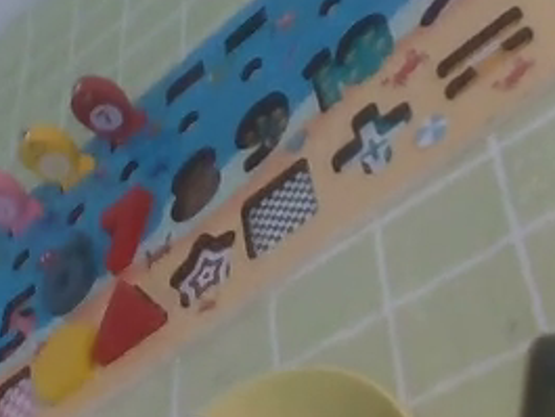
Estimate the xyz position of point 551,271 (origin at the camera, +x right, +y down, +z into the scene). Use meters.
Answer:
(0.076, 0.018, 0.370)

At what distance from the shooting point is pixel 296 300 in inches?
17.48

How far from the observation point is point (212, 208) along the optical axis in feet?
1.698

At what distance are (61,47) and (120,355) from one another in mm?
303

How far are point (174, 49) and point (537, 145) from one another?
27.1cm

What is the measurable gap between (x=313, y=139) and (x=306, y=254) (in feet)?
0.190

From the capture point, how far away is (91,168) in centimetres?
60.9

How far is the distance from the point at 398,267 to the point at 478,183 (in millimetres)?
36

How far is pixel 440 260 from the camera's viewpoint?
0.404m

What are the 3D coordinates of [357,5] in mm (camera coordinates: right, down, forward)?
(32, -83, 525)

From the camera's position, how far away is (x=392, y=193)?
1.440ft

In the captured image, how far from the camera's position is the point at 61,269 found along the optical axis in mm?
568

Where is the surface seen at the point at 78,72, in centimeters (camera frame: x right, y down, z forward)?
(-11.2, -7.8, 71.0)

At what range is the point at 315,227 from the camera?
458 millimetres

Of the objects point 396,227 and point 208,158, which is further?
point 208,158

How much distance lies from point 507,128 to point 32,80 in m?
0.408

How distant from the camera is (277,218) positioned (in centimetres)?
47.9

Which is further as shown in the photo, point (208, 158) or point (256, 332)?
point (208, 158)

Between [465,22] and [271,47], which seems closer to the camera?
[465,22]

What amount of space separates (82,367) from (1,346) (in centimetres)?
8.6

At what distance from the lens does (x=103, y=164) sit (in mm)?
611
